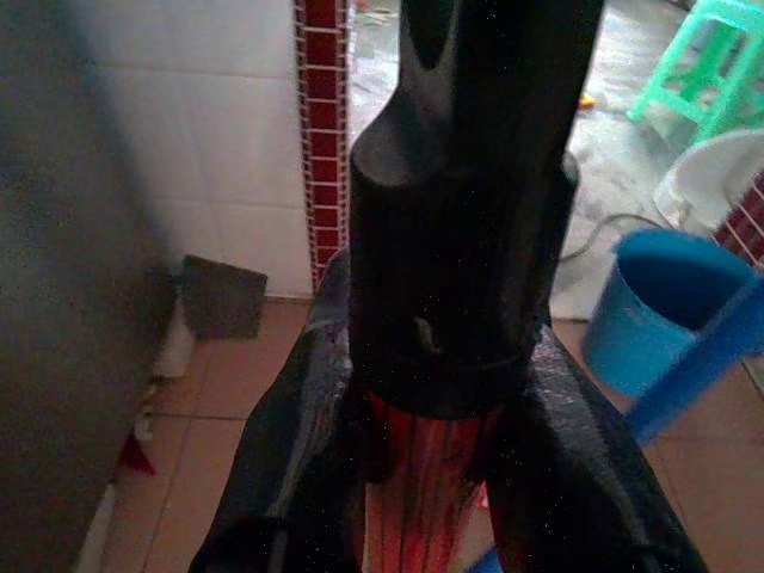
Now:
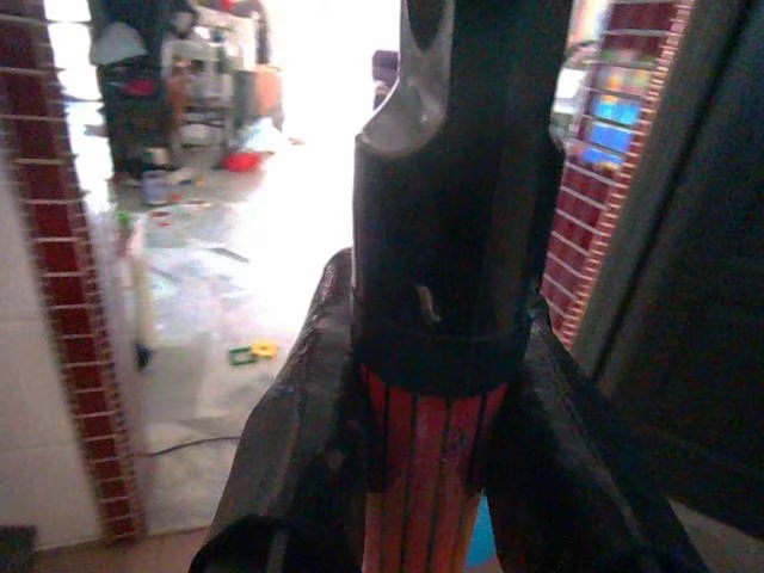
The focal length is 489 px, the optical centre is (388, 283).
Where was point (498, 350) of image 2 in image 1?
on the gripper
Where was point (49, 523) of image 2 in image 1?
[275, 275]
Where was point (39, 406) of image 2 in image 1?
[280, 168]
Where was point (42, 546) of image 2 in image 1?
[270, 293]
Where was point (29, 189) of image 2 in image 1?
out of view
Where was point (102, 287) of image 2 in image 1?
[347, 49]
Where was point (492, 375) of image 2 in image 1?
on the gripper
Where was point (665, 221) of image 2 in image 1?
out of view
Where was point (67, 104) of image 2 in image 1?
out of view
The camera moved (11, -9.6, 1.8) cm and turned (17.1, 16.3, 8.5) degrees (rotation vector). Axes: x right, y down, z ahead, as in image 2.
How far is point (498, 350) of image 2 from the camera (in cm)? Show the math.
In image 1: it moves with the camera, so can't triangulate
Estimated depth ≈ 6.0 cm
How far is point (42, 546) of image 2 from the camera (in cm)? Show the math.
In image 1: (270, 293)
Lens distortion: small
Corrected for the turn = (270, 293) rotated by (-17.1, -16.3, -8.5) degrees = (109, 489)
Parallax in x = 109 − 42 = 67 px
Pixels from centre = 109 − 388 = -279 px
Depth = (focal length × move right − pixels from centre × move ahead) / parallax = (489 × 11 − (-279) × 1.8) / 67 = (5379 − (-502.2)) / 67 = 5881.2 / 67 = 87.8 cm
